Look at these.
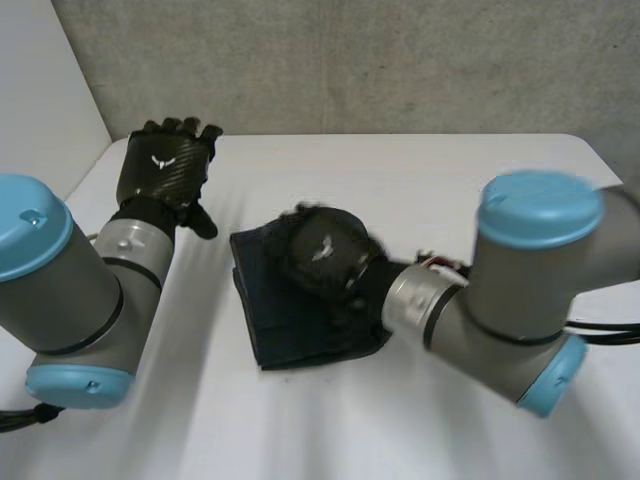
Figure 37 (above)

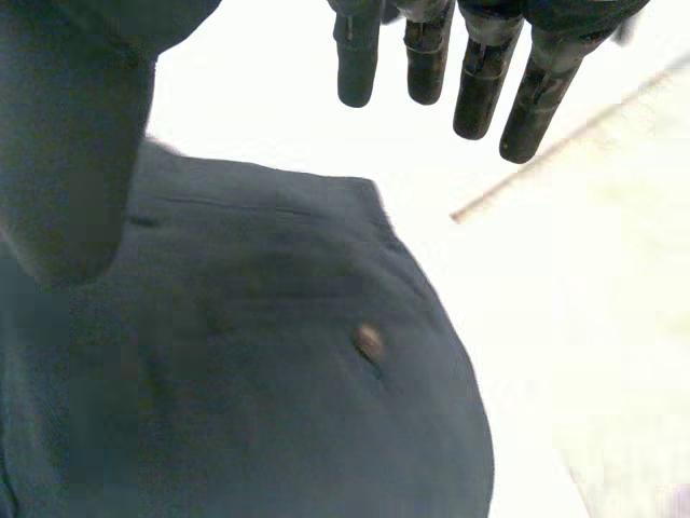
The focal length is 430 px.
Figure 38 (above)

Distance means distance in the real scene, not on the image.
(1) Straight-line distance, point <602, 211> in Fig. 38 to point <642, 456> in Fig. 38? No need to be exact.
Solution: 369 millimetres
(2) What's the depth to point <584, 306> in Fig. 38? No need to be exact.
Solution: 646 millimetres
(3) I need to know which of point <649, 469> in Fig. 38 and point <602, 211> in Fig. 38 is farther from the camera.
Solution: point <602, 211> in Fig. 38
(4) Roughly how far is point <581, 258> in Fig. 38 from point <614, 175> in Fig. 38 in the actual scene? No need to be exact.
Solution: 157 millimetres
